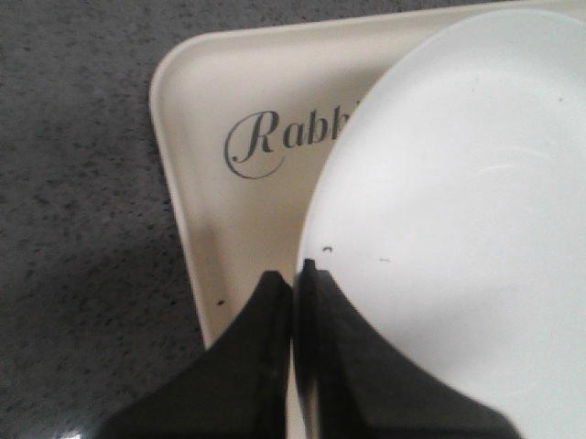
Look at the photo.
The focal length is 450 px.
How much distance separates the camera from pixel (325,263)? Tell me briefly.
The camera is separated from pixel (325,263) by 15cm.
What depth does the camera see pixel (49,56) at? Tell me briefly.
The scene depth at pixel (49,56) is 20cm.
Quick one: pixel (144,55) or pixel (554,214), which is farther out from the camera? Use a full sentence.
Checking pixel (554,214) against pixel (144,55), the farther from the camera turns out to be pixel (144,55).
